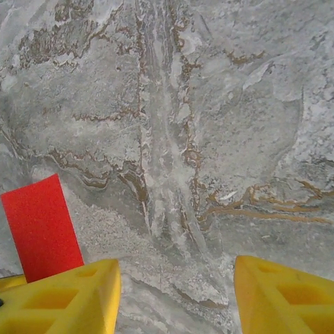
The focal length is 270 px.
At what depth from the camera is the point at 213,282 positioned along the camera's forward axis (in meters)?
0.153

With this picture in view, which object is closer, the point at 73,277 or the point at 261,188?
the point at 73,277

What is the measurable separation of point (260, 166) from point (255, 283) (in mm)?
64

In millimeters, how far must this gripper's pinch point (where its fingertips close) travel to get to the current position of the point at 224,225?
55

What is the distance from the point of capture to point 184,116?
14.6 centimetres

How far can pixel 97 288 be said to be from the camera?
70 millimetres

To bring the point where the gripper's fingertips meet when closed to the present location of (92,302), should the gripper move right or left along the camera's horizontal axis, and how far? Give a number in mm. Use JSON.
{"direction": "left", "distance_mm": 22}

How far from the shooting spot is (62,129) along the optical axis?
0.750 ft

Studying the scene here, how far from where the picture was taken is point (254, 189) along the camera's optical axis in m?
0.127

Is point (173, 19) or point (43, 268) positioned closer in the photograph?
point (173, 19)

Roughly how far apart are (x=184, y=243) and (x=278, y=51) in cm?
11.3

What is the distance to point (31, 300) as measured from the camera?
0.219 feet

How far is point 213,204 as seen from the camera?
14.4 cm

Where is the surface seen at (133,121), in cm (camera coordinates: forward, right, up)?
(17.2, -2.1, 2.9)

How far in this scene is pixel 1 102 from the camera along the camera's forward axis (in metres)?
0.300

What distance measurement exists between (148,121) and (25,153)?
180mm

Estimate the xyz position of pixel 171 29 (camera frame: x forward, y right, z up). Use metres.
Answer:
(0.142, 0.002, 0.072)

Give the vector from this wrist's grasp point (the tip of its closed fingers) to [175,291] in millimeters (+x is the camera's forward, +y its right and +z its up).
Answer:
(81, 2, -44)

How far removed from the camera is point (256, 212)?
12.9cm

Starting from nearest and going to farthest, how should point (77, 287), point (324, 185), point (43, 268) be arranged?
point (77, 287), point (324, 185), point (43, 268)

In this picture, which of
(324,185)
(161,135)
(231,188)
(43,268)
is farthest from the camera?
(43,268)

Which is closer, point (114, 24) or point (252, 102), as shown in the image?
point (252, 102)

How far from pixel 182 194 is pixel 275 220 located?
5.3cm

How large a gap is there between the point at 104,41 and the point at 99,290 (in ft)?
0.515

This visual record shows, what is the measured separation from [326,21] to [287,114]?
0.117 ft

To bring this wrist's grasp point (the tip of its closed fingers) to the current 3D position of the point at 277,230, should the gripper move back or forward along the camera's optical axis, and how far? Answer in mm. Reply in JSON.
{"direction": "forward", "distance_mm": 30}

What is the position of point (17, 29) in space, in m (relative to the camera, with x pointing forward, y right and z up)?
(0.248, -0.135, 0.125)
